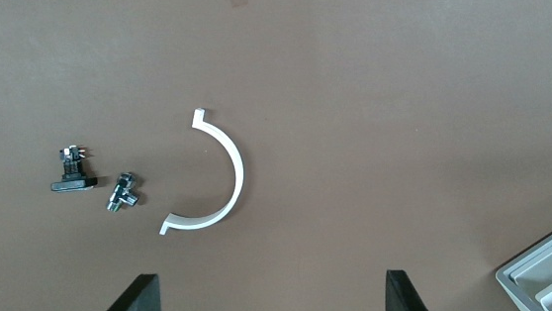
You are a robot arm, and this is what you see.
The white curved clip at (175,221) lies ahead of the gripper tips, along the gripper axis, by 39.2 cm.
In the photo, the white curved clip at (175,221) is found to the left of the gripper.
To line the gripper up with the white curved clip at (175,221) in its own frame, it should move 17.2 cm left and 9.8 cm down.
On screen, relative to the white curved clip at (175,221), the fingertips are lower.
